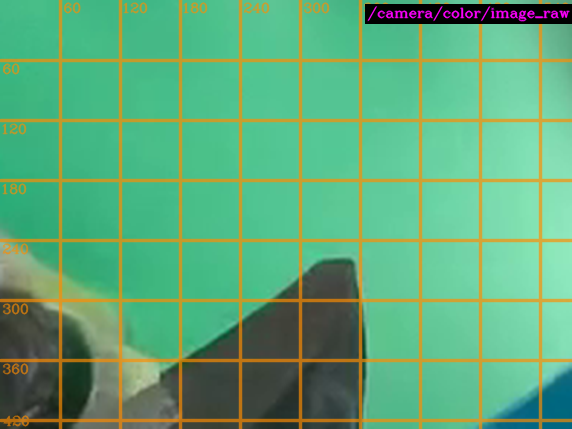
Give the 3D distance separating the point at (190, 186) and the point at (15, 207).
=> 76 mm
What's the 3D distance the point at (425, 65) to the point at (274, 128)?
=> 68 mm
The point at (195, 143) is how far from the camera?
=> 404 mm
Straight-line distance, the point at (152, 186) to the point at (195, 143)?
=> 25 mm
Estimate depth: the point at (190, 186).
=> 396 mm
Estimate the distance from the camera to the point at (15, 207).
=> 419 mm
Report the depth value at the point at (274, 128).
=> 395 mm
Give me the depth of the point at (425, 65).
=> 385 mm
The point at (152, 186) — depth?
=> 402 mm
